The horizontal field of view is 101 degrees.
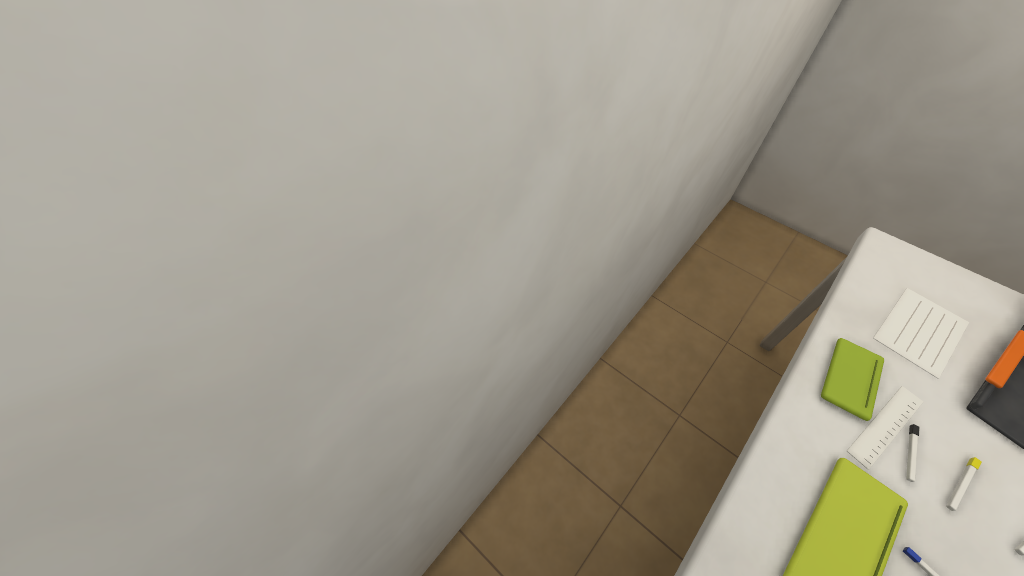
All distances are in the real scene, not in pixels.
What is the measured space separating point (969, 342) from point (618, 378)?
108.0 cm

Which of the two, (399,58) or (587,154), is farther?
(587,154)

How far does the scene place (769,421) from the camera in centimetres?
101.3

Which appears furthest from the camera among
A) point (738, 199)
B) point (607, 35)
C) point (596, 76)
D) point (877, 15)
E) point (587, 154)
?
point (738, 199)

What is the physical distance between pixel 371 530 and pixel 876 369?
4.063 feet

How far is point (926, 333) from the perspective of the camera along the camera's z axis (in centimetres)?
113.8

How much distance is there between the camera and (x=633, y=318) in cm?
203.1

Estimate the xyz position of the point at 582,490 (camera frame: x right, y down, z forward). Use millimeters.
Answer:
(268, 770, 1605)

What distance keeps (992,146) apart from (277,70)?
243.4cm

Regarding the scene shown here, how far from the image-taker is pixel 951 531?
2.883ft

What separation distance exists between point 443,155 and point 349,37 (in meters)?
0.133

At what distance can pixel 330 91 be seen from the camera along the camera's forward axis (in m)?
0.268

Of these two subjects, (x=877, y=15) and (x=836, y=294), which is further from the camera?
(x=877, y=15)

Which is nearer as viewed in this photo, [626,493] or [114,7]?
[114,7]

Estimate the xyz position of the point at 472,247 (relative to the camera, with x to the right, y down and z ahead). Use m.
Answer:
(-0.048, -0.049, 0.510)

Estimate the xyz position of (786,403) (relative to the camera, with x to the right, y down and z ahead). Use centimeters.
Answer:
(67.4, 28.4, 103.6)

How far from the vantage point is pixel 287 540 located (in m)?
0.556

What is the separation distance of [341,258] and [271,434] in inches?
7.81

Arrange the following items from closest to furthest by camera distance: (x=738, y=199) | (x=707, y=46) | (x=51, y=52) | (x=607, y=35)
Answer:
(x=51, y=52)
(x=607, y=35)
(x=707, y=46)
(x=738, y=199)

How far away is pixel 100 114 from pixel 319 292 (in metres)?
0.186

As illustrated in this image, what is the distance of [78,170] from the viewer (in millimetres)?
196

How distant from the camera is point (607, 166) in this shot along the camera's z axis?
0.703 m

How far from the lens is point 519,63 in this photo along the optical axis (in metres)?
0.392
